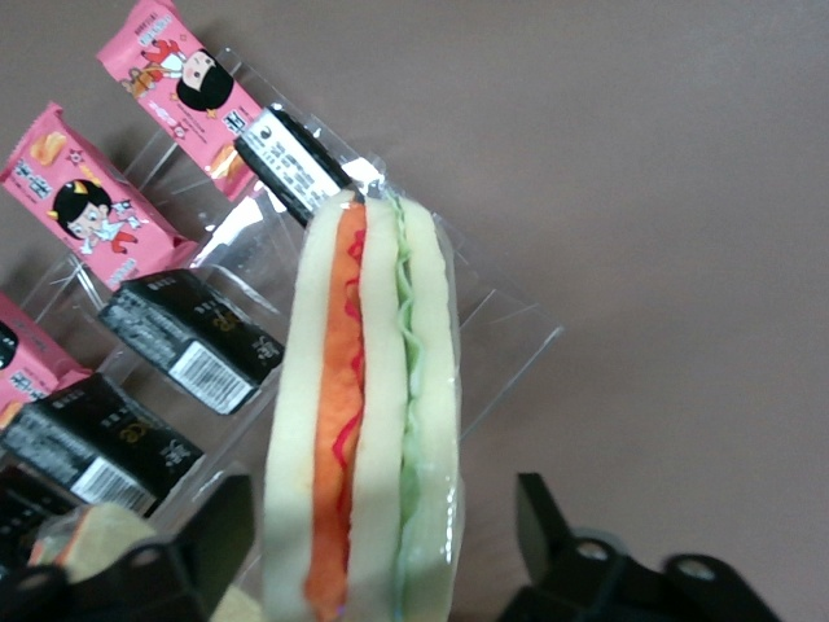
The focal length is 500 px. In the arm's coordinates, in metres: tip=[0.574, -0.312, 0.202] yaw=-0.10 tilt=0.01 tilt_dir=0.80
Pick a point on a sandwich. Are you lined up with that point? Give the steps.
Sandwich: pixel (364, 502)
Where the gripper would land: (388, 483)
Error right in the picture ≈ -0.005 m
Error up in the picture ≈ 0.008 m (measured parallel to the ground, though from here the point appears below the landing spot)
Picture right, in the arm's axes = (cos(yaw), sin(yaw)) = (cos(-0.10), sin(-0.10)) = (0.995, -0.100)
Picture up, in the arm's axes = (-sin(yaw), cos(yaw)) = (0.100, 0.995)
Move = error right × picture right + error up × picture up = -0.005 × (0.995, -0.100) + 0.008 × (0.100, 0.995) = (-0.004, 0.008) m
Goal = tip + move = (0.574, -0.312) + (-0.004, 0.008) = (0.570, -0.304) m
Distance to move = √((-0.004)² + 0.008²) = 0.009 m
Lined up (within 0.02 m)? 0.009 < 0.02, so yes
